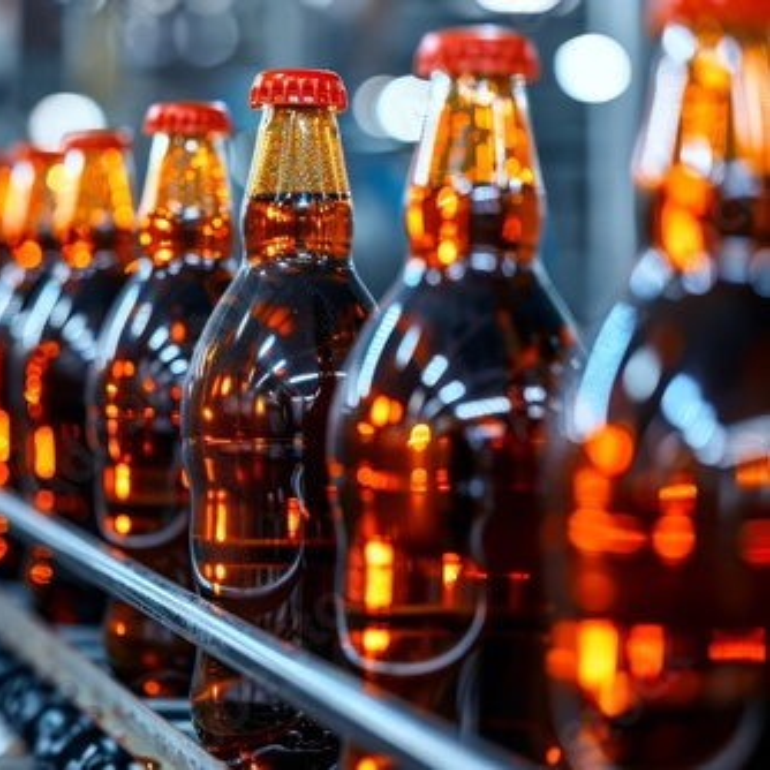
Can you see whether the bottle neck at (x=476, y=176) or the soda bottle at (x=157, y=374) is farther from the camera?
The soda bottle
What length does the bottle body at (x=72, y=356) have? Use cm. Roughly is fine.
19 cm
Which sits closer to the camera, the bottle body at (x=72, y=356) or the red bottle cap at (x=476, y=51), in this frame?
The red bottle cap
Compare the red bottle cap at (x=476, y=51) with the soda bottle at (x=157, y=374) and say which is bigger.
The soda bottle
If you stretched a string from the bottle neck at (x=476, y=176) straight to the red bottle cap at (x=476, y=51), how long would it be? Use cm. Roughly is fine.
4 cm
